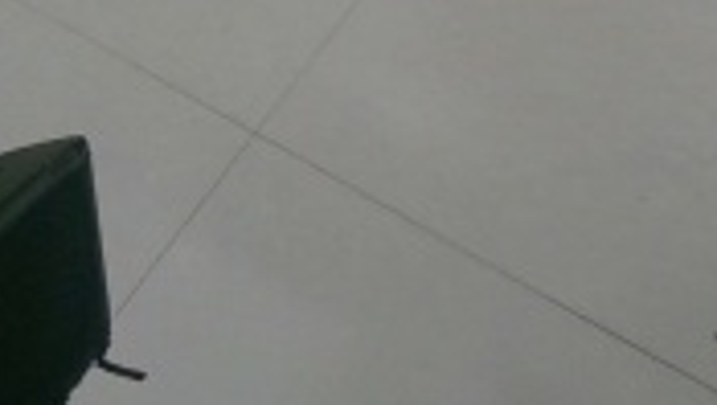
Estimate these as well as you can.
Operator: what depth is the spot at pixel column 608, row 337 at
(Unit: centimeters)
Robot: 17.4 cm
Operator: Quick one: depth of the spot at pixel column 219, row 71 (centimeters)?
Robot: 21.8 cm
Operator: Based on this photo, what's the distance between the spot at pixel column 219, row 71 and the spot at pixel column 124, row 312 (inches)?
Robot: 2.4 in
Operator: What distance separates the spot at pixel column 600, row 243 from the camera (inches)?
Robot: 7.1 in
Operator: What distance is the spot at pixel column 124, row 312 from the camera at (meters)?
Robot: 0.199 m
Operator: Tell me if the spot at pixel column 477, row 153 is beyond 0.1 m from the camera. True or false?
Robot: true
